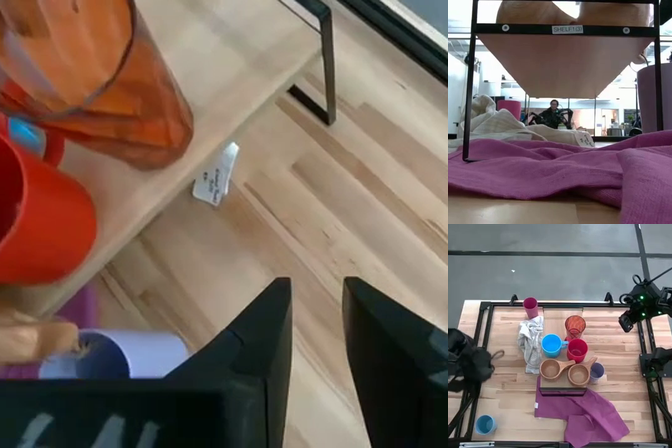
### Looking at this photo, is the point at (388,263) farther from the camera than the shelf located at (238,81)?
Yes.

### In this picture, how far from the camera is the point at (445,40)? Roughly is fine.
About 41 centimetres.

### Who's closer to the camera, the point at (8,122) or the point at (300,275)?
The point at (8,122).

### How far is the point at (360,239) from me, looking through this camera? Roughly is fine.
About 40 centimetres.

